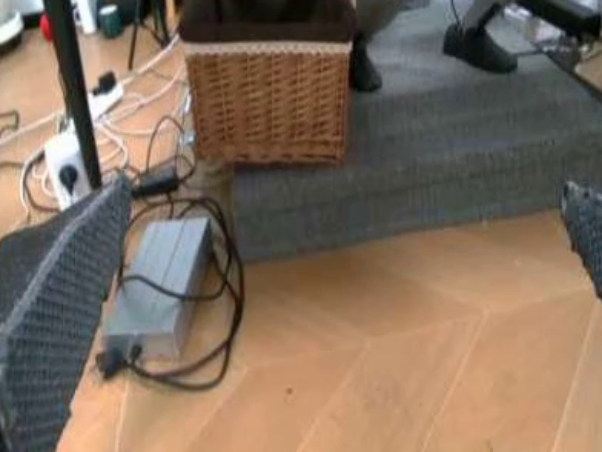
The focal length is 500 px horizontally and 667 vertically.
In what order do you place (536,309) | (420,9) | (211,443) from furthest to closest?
(420,9), (536,309), (211,443)

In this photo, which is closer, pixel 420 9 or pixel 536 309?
pixel 536 309

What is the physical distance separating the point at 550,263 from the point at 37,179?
4.134 feet

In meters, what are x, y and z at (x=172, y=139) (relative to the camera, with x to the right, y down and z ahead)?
(-0.368, -0.189, 1.404)

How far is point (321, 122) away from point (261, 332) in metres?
0.315

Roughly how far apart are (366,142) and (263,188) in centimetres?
23.5

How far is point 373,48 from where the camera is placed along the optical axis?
4.459ft

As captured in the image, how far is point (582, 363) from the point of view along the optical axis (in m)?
0.751

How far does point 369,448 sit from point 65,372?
65.8 cm

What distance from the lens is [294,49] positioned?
0.871 m

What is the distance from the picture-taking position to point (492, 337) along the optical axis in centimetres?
80.1

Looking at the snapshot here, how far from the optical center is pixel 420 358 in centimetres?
79.0

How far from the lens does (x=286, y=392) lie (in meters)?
0.777

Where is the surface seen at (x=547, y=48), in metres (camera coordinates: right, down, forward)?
(0.667, -0.361, 1.325)

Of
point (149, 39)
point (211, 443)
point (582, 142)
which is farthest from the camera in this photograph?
point (149, 39)

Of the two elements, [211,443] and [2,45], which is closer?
[211,443]

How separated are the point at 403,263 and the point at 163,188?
1.958 ft

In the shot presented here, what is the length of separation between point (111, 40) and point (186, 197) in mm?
1266

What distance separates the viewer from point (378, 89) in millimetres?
1186

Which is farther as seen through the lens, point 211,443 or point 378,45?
point 378,45

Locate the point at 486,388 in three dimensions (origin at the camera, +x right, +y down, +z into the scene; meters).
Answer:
(0.272, 0.177, 0.744)

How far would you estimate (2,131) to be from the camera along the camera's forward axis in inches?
62.68

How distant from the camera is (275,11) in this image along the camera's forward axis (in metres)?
1.216
